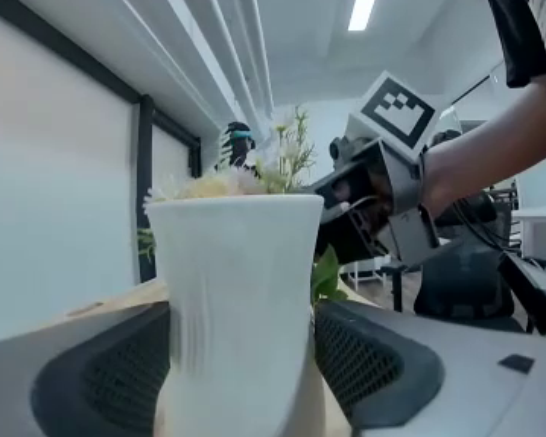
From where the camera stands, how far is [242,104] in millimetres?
1983

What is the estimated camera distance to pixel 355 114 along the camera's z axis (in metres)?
0.173

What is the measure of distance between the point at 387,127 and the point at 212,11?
1.252 meters

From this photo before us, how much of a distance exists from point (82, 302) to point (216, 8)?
1.584m

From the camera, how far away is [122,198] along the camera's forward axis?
114.5 centimetres

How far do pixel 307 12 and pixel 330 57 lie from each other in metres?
1.014

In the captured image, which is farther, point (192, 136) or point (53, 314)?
point (192, 136)

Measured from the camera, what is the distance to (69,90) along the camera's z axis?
28.00 inches

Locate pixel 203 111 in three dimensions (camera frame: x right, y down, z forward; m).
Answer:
(-0.527, -0.815, 1.580)

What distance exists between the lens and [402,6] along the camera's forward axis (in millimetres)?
2031

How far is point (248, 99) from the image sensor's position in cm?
191.4

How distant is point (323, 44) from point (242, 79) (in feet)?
7.059

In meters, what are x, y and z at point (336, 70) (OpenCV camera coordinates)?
(1.034, -2.235, 3.080)

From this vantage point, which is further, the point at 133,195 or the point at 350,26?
the point at 350,26

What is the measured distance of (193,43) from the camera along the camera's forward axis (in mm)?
1094

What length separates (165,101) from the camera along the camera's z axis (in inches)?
52.60

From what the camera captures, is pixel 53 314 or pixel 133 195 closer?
pixel 53 314
